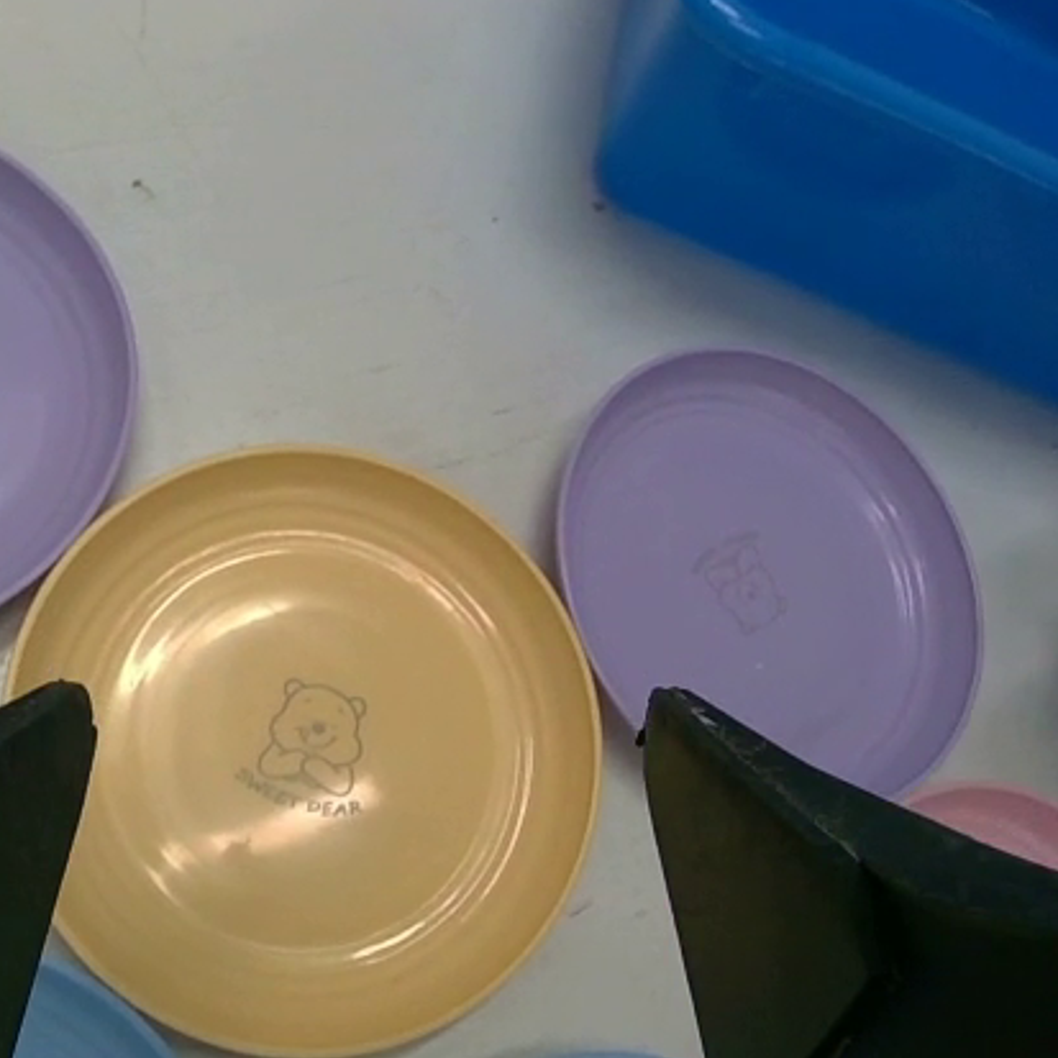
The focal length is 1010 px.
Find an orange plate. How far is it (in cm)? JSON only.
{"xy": [347, 792], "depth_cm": 34.4}
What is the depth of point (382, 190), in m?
0.426
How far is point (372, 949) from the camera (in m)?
0.329
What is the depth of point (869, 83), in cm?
34.8
